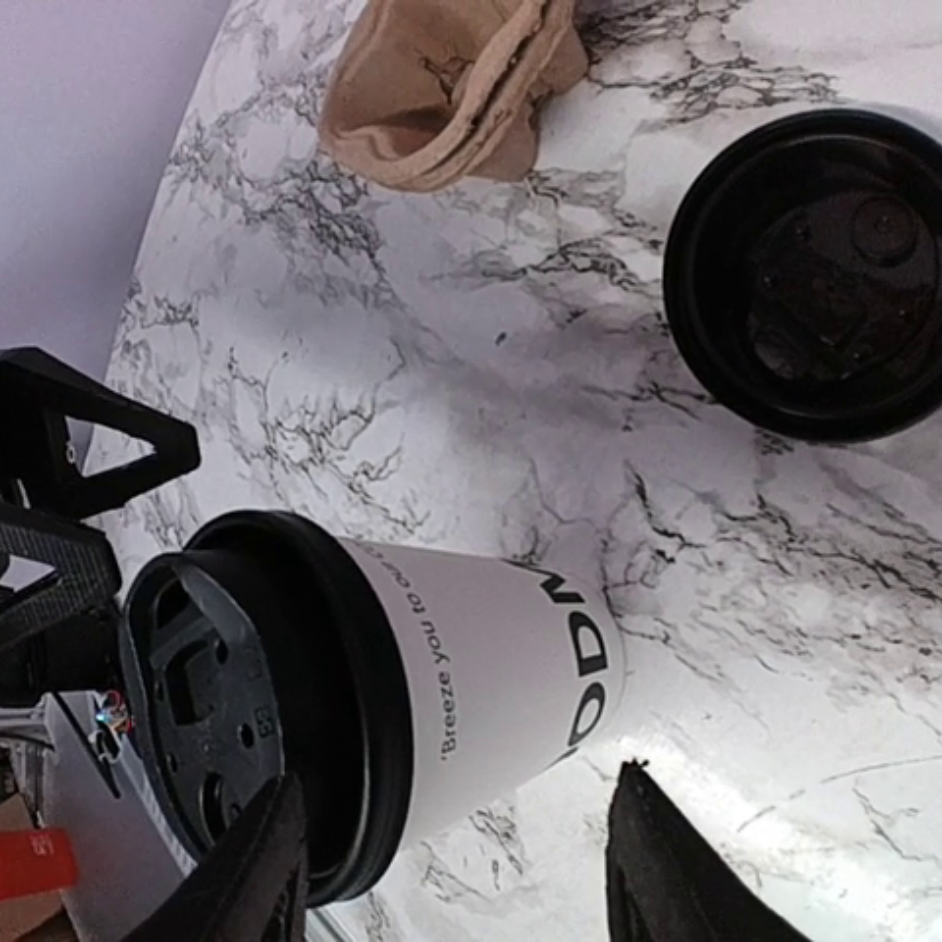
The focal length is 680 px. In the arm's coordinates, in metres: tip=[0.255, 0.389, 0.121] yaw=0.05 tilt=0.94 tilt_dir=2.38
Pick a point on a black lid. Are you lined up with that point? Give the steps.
Black lid: pixel (833, 250)
Going straight down, the gripper lands at: (722, 695)
Gap right in the picture: about 0.046 m
Gap up in the picture: about 0.118 m
Picture right, in the arm's axes = (cos(yaw), sin(yaw)) = (cos(0.05), sin(0.05)) = (0.999, 0.050)
Picture up, in the arm's axes = (-sin(yaw), cos(yaw)) = (-0.050, 0.999)
Move = gap right * picture right + gap up * picture up = 0.046 * (0.999, 0.050) + 0.118 * (-0.050, 0.999) = (0.040, 0.120) m
New position = tip + move = (0.255, 0.389) + (0.040, 0.120) = (0.295, 0.509) m
Length of the move = sqrt(0.040^2 + 0.120^2) = 0.126 m
Lined up (within 0.02 m)? 0.126 >= 0.02, so no
